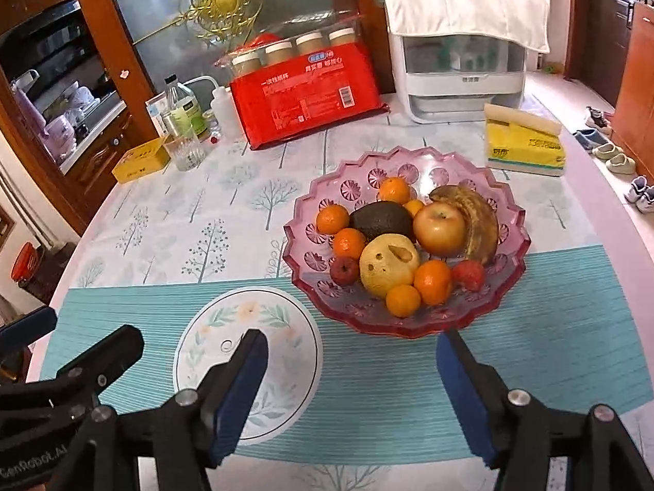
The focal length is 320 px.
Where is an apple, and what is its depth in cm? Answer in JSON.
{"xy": [440, 228], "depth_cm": 34.2}
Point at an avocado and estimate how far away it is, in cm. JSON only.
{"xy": [377, 218], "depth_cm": 37.2}
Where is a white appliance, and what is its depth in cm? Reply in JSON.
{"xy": [460, 30], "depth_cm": 38.9}
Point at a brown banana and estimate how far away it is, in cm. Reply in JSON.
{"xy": [483, 228], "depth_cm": 32.4}
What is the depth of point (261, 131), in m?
0.58
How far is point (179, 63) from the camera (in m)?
0.64
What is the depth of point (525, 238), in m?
0.30
